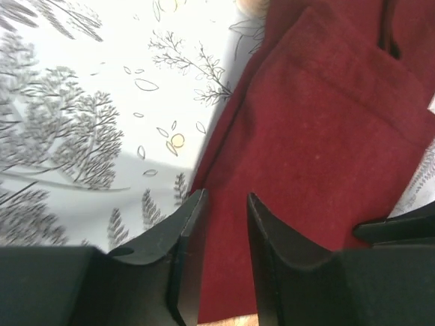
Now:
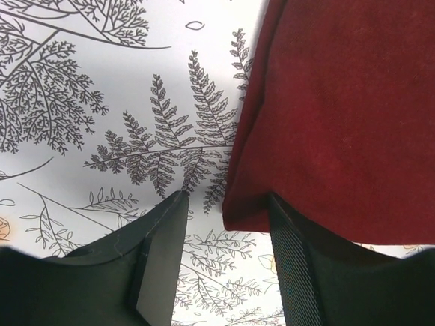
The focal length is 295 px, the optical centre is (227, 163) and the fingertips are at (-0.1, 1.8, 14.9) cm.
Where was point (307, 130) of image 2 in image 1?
[226, 239]
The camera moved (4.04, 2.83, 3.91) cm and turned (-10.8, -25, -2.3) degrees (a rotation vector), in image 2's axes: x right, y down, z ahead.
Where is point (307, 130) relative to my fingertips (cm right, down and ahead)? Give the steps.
Same point in image 1: (226, 239)
Lens distortion: small
Without the rotation = (226, 239) rotated by (10.8, 25, 2.3) degrees = (359, 188)
Disparity in y = 188 − 130 = 58 px
Pixels from centre = 188 − 163 = 25 px
Depth = (focal length × move down − pixels from centre × move ahead) ÷ disparity = (295 × 2.83 − 25 × 3.91) ÷ 58 = (834.85 − 97.75) ÷ 58 = 737.1 ÷ 58 = 12.7 cm
Right of the camera = (x − centre x) × depth ÷ focal length = (307 − 227) × 12.7 ÷ 295 = 3.4 cm
Down from the camera = (y − centre y) × depth ÷ focal length = (130 − 163) × 12.7 ÷ 295 = -1.4 cm
Offset = (right, down, depth) − fingertips = (3.4, -1.4, 12.7) − (-0.1, 1.8, 14.9) = (3.5, -3.2, -2.2) cm
Between the fingers? no
